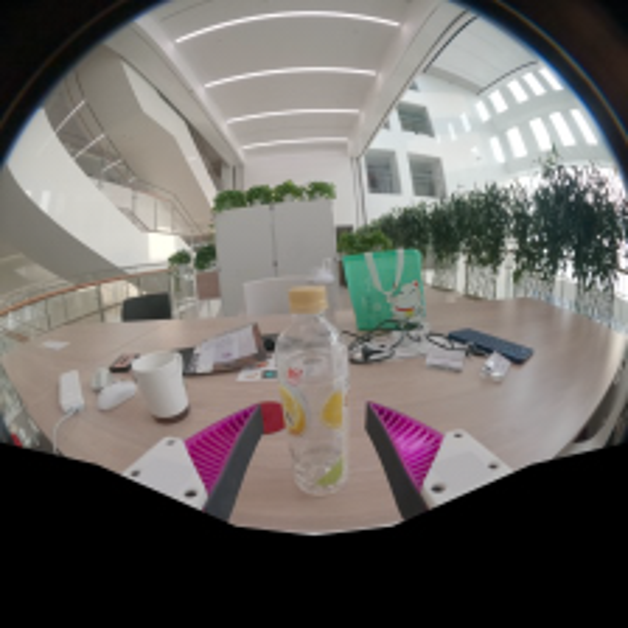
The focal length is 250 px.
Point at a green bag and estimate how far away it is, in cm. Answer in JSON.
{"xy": [385, 284], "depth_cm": 74.2}
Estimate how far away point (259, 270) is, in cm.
311.9
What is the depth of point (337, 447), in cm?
20.5
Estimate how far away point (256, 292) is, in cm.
120.1
